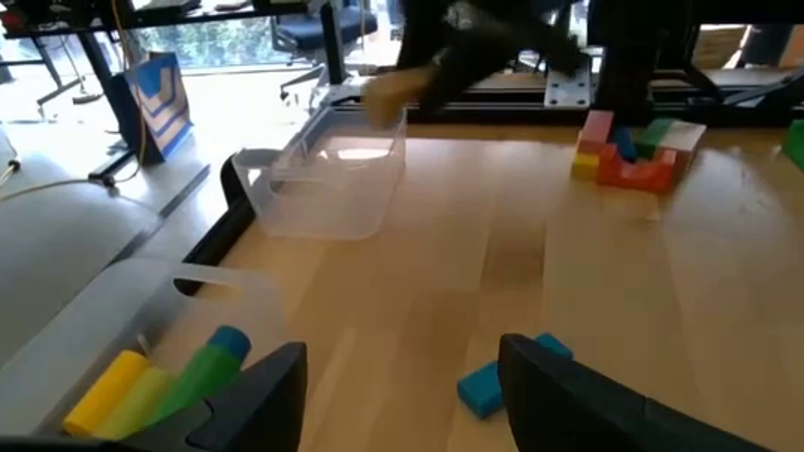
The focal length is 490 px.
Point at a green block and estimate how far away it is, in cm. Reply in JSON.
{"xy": [650, 139], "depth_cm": 48.6}
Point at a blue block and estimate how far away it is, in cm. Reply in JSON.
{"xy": [480, 389], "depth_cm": 30.2}
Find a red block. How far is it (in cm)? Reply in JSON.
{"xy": [646, 174], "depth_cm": 45.4}
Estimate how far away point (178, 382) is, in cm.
28.5
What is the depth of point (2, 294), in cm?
194.6
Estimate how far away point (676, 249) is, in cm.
39.1
